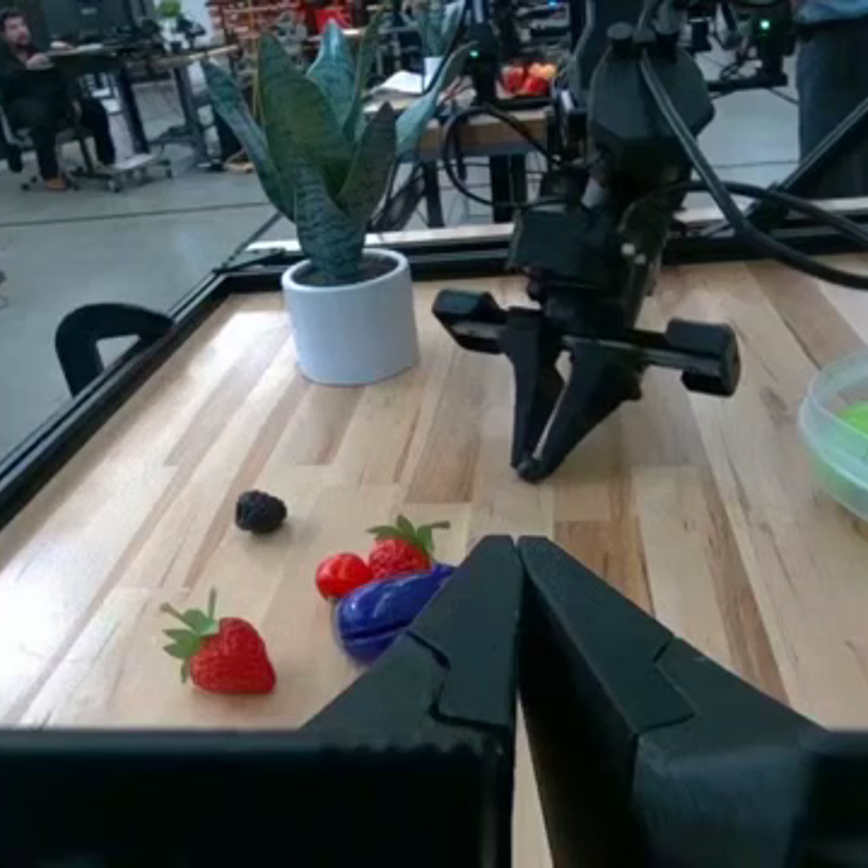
Compute the offset of the purple eggplant from the fingertips (where they meet when closed) in the camera frame, x right, y down, z forward, in centimetres.
(-4.3, 5.3, 22.3)
